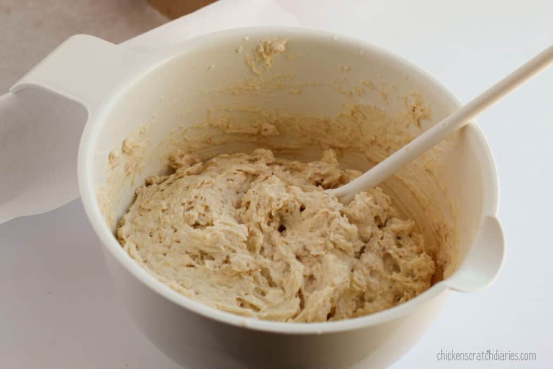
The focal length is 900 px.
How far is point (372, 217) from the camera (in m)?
0.50
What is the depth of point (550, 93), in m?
0.62
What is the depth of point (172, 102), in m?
0.51
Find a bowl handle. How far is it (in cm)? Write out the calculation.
Location: (81, 70)
Edges: (9, 89), (139, 58)
Size in pixels = √((139 - 9)² + (89 - 58)²) = 134 px
Real size ≈ 7.1 cm
Depth = focal length × real size / size in pixels = 900 × 7.1 / 134 = 47.7 cm
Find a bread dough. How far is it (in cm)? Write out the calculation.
Location: (274, 239)
Edges: (123, 215), (433, 266)
Size in pixels = √((433 - 123)² + (266 - 215)²) = 314 px
Real size ≈ 17.0 cm
Depth = focal length × real size / size in pixels = 900 × 17.0 / 314 = 48.7 cm
